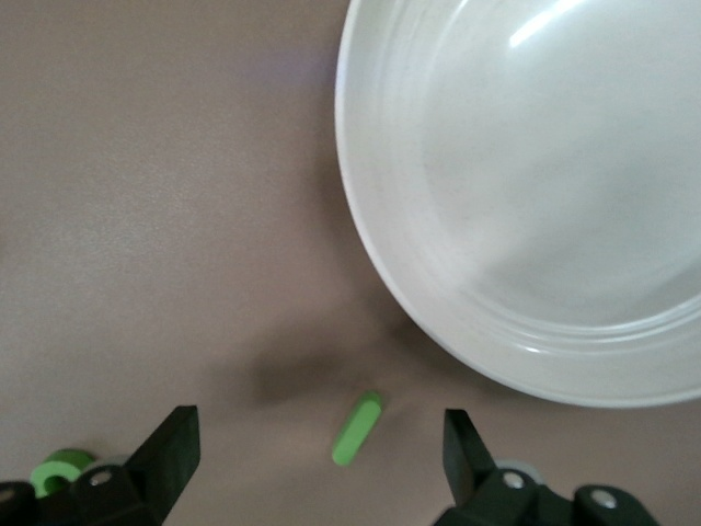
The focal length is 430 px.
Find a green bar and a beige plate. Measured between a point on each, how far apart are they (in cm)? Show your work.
Green bar: pixel (358, 429), depth: about 17.3 cm
Beige plate: pixel (383, 263), depth: about 13.9 cm
Offset across the image: about 6.8 cm
Depth offset = 17.3 - 13.9 = 3.4 cm
Straight-line distance = sqrt(offset across the image^2 + depth offset^2) = sqrt(6.8^2 + 3.4^2) = 7.6 cm
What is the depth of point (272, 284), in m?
0.17
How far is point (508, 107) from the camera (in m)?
0.15
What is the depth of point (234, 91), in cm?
15.3
